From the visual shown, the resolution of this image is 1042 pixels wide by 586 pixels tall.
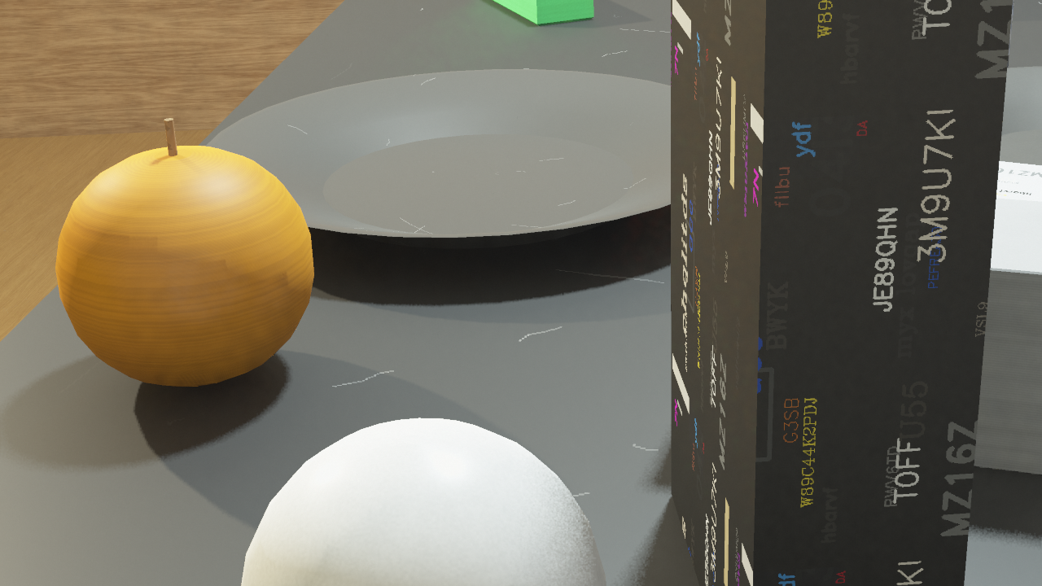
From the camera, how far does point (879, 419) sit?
10.79 inches

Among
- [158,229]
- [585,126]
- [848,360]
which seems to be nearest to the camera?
[848,360]

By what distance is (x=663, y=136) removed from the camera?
62.3cm

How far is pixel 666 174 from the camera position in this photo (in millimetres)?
586

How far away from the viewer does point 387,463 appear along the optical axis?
0.272 metres

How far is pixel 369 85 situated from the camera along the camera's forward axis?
2.223ft

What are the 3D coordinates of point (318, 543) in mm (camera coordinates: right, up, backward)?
(-34, -42, -265)

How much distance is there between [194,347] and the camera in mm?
426

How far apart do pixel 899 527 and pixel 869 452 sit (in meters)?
0.017

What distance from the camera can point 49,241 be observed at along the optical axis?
3238 mm

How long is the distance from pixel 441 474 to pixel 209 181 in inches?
7.26

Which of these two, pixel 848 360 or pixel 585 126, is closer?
pixel 848 360

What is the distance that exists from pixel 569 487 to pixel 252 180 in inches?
4.88

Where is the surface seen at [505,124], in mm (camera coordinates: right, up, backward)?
(-6, 70, -661)

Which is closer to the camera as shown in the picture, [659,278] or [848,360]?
[848,360]

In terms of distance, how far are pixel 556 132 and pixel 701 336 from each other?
1.098 feet

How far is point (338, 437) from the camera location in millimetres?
423

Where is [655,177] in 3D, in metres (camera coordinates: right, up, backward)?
(0.050, 0.043, -0.588)

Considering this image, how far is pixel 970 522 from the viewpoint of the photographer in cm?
37.2

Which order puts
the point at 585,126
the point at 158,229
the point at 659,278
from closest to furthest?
the point at 158,229
the point at 659,278
the point at 585,126

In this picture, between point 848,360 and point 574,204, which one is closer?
point 848,360

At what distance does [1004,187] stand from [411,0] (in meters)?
0.487

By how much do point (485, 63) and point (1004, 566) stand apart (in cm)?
47.7
